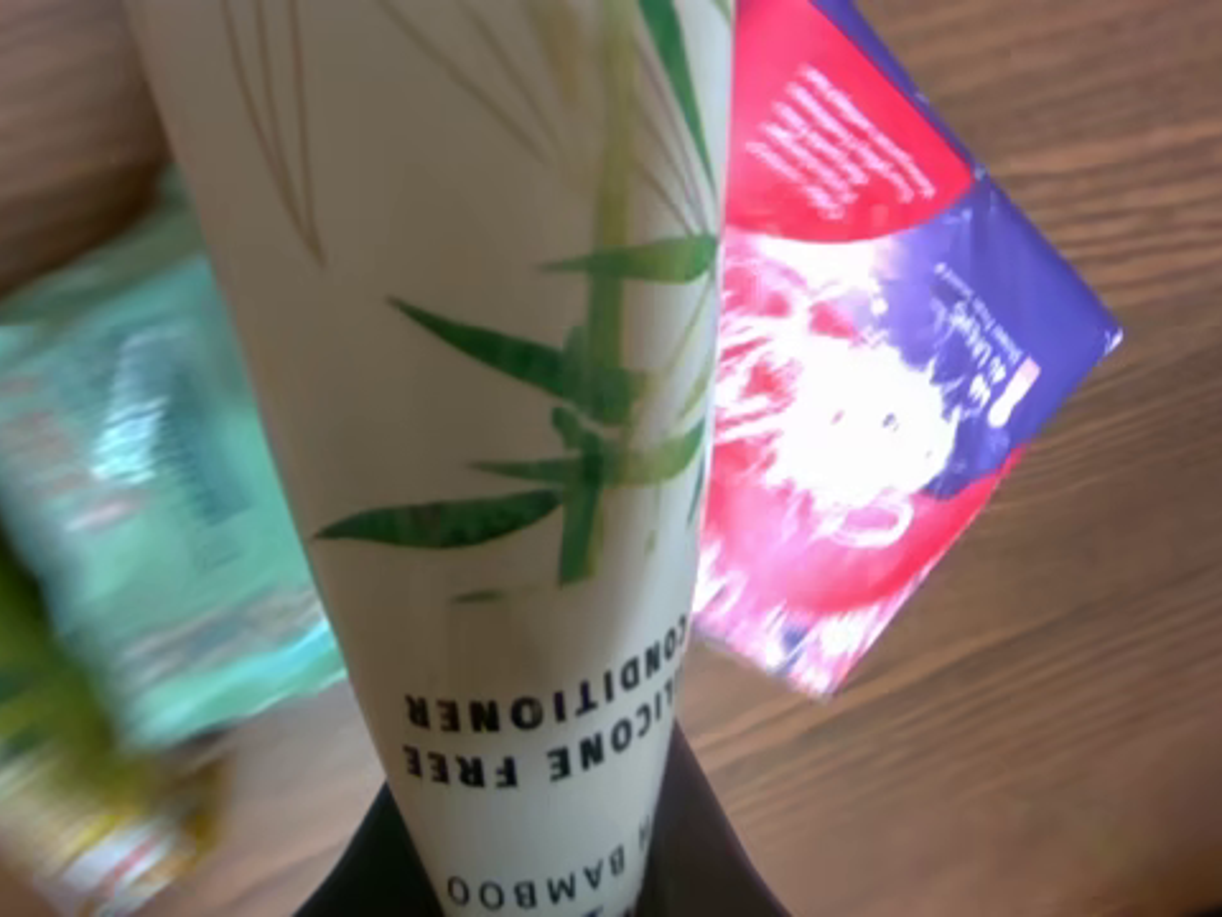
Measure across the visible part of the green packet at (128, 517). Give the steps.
Real span: about 11.6 cm
Edges: (38, 285), (210, 729)
Apparent span = sqrt((210 - 38)^2 + (729 - 285)^2) = 476 px
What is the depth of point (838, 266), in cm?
16.7
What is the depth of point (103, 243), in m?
0.188
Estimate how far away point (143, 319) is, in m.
0.169
